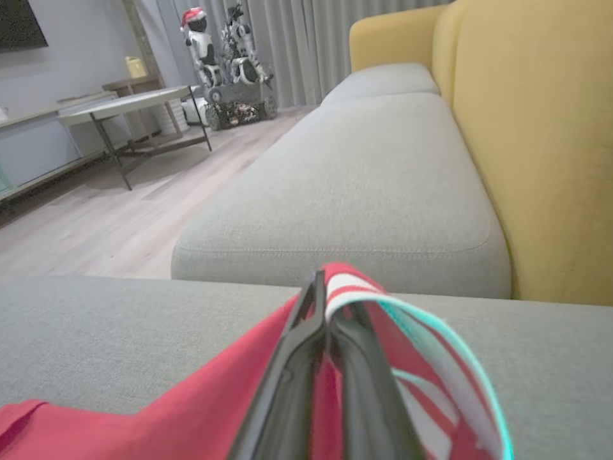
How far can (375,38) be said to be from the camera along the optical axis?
2.419 meters

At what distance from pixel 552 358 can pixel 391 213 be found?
29.7 centimetres

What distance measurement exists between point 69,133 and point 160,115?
102.6 centimetres

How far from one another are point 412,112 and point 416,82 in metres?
0.730

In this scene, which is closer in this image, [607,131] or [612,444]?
[612,444]

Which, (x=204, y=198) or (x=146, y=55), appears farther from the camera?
(x=146, y=55)

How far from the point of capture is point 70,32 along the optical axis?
103.14 inches

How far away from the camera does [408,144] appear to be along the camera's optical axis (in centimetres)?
72.0

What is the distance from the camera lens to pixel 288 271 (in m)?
0.480

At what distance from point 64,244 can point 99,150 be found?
1.254 metres

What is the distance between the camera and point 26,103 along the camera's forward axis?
2.308m

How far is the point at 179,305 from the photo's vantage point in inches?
13.79

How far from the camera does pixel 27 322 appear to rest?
37.1 cm

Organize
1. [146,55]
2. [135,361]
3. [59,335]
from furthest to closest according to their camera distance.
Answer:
[146,55] > [59,335] > [135,361]

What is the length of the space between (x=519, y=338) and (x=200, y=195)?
169.1 centimetres

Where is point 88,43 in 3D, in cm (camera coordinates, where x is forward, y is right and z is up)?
(275.9, -180.7, 154.8)

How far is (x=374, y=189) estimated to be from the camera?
543 millimetres

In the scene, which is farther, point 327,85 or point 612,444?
point 327,85

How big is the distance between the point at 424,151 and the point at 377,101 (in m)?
0.605

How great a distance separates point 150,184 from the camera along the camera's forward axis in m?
2.036

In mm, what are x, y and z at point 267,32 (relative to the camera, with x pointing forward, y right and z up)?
(3392, -392, 2019)

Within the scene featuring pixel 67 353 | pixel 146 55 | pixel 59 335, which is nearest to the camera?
pixel 67 353

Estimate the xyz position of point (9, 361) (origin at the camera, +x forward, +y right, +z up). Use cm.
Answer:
(31.1, -29.9, -13.2)
